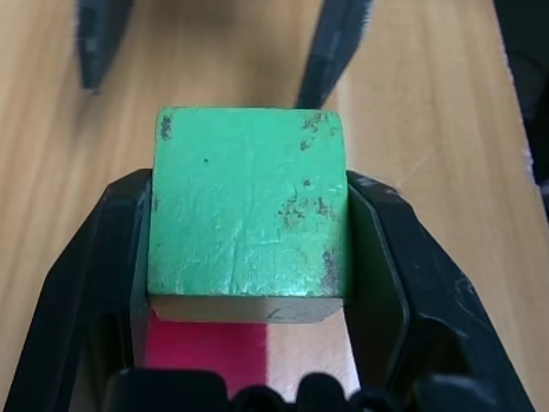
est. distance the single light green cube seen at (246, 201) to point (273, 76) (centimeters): 18.0
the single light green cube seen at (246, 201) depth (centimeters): 11.0
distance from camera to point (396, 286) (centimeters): 9.1
